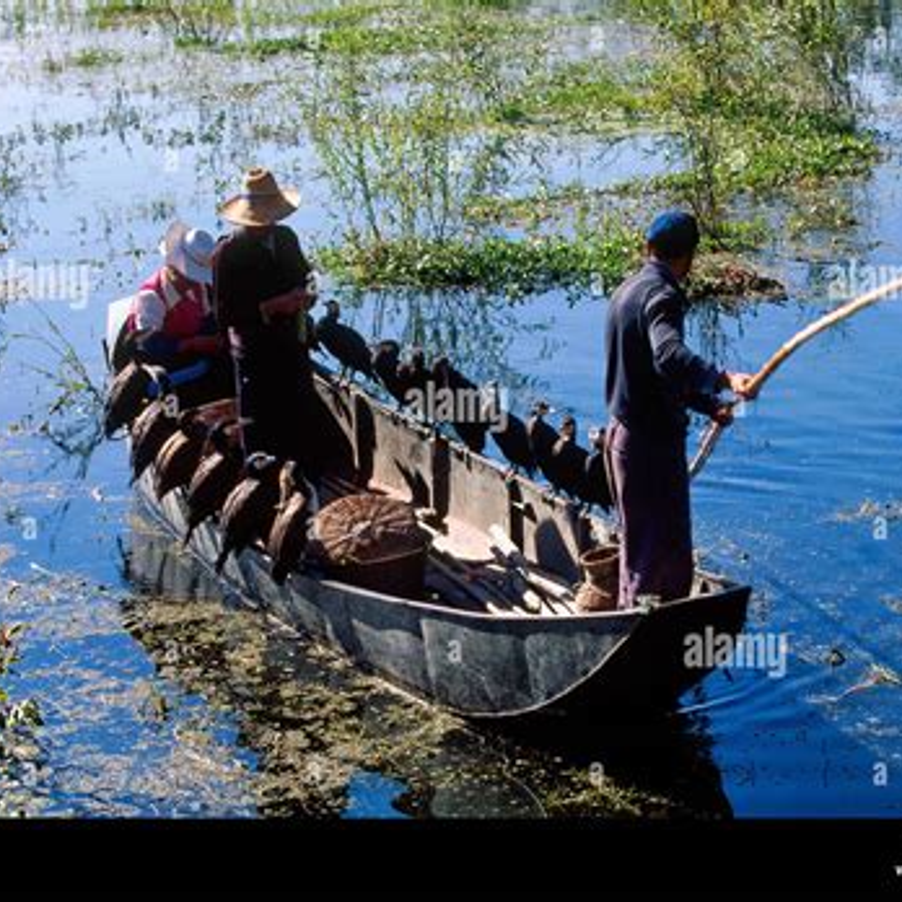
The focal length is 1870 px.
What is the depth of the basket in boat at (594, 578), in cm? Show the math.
Opposite edges: (599, 545), (595, 611)
True span ~ 28.3 cm
Span in pixels = sqrt((599 - 595)**2 + (611 - 545)**2) = 66 px
Depth = focal length * true span / span in pixels = 1870 * 28.3 / 66 = 801.8 cm
